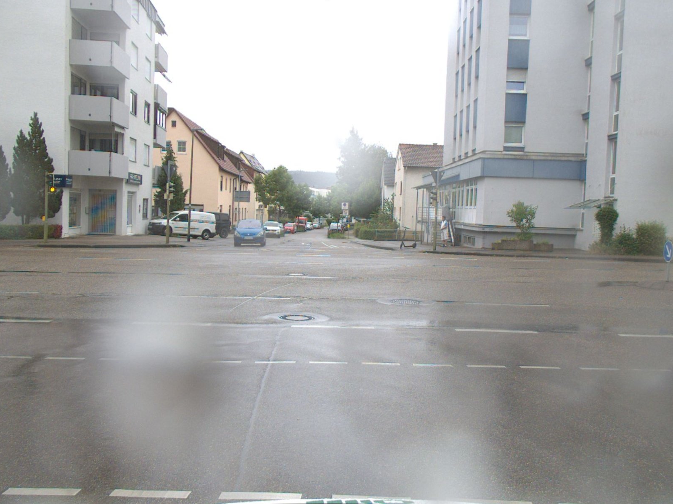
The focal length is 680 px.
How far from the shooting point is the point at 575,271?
23.5 m

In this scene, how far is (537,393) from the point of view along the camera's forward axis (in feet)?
24.3

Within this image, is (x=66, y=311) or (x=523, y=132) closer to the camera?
(x=66, y=311)

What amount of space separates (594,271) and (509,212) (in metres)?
10.9

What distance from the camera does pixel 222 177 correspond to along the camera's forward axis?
220ft

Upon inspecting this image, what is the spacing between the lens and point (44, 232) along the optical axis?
32.9 m

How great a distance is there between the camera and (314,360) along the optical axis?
8.94 meters

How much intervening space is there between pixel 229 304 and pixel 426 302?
14.7 feet

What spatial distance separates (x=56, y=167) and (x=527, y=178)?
2502 cm

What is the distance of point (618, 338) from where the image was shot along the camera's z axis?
1168 centimetres

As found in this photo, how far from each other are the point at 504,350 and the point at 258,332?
4.00 meters

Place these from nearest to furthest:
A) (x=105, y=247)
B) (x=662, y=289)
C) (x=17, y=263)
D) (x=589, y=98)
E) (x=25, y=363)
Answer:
(x=25, y=363) < (x=662, y=289) < (x=17, y=263) < (x=105, y=247) < (x=589, y=98)

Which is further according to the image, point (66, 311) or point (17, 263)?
point (17, 263)

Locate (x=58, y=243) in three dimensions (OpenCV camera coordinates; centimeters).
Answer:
(-1271, -36, 3086)

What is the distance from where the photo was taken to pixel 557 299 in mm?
16553

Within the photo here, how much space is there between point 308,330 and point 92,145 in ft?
115

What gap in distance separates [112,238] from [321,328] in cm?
2772

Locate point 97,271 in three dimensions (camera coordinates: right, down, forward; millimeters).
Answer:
(-7380, 594, 20828)

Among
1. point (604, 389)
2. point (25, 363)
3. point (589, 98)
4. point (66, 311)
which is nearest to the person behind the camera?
point (604, 389)

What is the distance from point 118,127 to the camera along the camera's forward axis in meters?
38.2

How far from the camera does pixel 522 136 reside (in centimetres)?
3747

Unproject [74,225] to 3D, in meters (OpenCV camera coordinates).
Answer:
(-15.19, -1.47, 39.10)

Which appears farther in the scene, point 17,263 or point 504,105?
point 504,105
